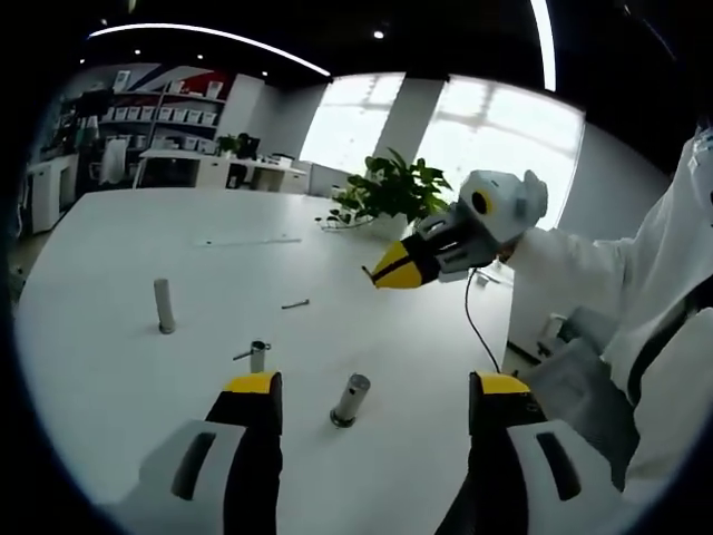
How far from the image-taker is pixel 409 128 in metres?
2.522

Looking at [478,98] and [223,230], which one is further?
[478,98]

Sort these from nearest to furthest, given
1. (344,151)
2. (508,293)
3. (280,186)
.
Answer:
(508,293) → (280,186) → (344,151)

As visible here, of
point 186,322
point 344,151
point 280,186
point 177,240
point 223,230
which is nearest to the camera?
point 186,322

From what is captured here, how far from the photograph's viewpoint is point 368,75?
9.449ft

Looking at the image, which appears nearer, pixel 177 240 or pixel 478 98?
pixel 177 240

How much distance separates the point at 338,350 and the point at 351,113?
390.6 cm

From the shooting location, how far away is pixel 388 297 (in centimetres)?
49.8

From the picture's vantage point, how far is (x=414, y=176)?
874 mm

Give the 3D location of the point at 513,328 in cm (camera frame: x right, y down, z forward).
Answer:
(146.8, 58.5, 207.7)

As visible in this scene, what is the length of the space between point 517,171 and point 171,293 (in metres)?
2.701

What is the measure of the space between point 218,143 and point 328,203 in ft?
8.540

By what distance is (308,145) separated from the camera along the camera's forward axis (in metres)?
3.797

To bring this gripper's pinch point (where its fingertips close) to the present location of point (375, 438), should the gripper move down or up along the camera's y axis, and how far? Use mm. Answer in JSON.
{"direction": "down", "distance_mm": 111}

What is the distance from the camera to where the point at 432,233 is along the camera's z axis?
0.247 meters

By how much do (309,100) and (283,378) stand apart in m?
5.148

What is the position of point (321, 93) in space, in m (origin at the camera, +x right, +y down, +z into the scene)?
(-0.968, -3.469, 3.538)

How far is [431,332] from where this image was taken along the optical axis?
1.394 feet

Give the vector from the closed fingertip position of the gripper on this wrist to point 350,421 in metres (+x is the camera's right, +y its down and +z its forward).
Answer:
(-0.025, 0.093, 0.087)

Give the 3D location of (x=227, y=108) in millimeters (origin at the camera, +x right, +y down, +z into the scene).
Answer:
(-3069, -3489, 3428)

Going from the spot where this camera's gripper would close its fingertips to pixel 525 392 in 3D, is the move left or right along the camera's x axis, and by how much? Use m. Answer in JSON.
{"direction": "right", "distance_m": 0.061}

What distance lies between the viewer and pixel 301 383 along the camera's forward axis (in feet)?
0.758

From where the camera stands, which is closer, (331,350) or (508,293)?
(331,350)

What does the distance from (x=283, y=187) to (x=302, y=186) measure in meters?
0.302

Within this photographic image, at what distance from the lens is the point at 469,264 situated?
22.6 centimetres

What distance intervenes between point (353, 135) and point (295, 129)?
1.701 meters

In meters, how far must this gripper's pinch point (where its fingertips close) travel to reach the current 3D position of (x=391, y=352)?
0.230
